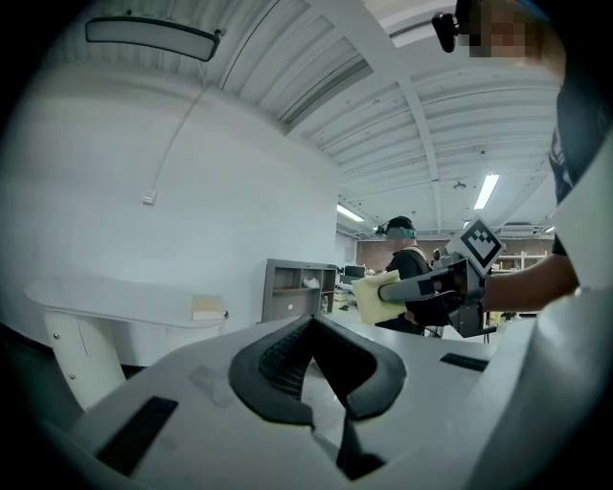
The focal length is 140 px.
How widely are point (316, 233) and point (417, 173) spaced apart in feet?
6.372

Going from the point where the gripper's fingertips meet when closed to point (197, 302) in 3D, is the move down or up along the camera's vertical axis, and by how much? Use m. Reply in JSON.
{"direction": "down", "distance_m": 0.227}

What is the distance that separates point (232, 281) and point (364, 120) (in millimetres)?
2078

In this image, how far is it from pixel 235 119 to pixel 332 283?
2064mm

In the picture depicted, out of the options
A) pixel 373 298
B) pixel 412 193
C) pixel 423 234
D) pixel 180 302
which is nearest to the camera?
pixel 373 298

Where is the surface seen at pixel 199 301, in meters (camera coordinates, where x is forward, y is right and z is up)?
(0.579, -0.533, -0.282)

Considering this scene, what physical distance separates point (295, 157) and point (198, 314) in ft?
5.453

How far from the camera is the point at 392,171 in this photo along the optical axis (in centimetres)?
203.0

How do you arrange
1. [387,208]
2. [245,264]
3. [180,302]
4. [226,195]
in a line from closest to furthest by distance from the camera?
[180,302]
[226,195]
[245,264]
[387,208]

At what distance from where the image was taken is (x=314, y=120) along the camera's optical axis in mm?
1160

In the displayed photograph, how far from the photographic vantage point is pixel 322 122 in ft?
4.481

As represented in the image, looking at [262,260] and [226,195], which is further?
[262,260]

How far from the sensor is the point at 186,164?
31.22 inches

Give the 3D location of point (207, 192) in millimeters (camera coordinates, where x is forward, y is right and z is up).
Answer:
(928, -768, 390)

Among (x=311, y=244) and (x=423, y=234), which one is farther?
(x=423, y=234)

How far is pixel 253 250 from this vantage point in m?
1.201

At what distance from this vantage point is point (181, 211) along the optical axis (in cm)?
81.0

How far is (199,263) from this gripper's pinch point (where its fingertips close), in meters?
1.135

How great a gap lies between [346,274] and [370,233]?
6.083ft

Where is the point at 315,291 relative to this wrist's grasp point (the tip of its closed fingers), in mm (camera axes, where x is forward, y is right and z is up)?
(1504, 66, -489)

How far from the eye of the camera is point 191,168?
824mm

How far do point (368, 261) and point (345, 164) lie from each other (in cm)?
363.6

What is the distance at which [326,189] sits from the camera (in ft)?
6.088

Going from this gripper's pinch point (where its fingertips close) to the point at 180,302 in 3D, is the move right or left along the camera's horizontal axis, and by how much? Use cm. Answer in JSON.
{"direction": "left", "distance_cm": 69.5}

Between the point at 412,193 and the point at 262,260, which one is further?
the point at 412,193

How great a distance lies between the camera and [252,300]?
118.7cm

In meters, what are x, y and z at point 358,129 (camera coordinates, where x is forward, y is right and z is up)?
(1.382, 0.579, 1.345)
